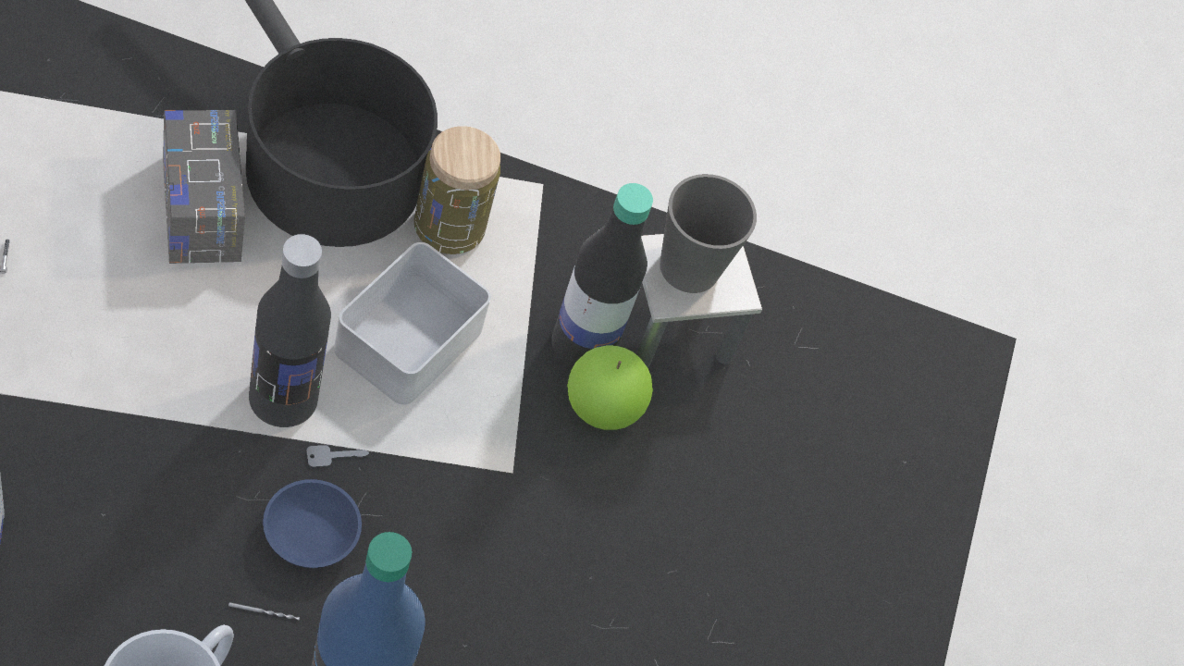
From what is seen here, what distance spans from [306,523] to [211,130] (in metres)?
0.371

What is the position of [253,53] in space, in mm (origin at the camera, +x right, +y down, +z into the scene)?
(-486, -402, 3035)

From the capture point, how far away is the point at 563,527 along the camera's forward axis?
182.5 centimetres

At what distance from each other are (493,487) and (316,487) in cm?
15.6

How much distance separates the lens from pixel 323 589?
5.751 feet

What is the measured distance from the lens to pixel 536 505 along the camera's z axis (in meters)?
1.832

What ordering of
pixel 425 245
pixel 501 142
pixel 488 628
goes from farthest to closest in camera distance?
pixel 501 142
pixel 425 245
pixel 488 628

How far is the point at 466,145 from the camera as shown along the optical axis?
187.3cm

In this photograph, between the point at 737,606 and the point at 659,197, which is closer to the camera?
the point at 737,606

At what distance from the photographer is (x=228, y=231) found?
73.23 inches

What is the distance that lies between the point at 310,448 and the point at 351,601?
333mm

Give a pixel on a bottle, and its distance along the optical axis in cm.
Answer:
(373, 612), 149.5 cm

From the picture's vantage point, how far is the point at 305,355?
1.729 meters

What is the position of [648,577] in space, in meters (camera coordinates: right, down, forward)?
(0.049, 0.210, 1.815)

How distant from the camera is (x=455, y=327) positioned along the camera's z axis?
1907 millimetres

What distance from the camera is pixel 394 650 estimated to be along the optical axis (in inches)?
59.92

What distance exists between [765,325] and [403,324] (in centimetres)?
34.1

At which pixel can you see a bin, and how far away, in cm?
(411,323), 190.1 cm

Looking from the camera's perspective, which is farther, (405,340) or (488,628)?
(405,340)
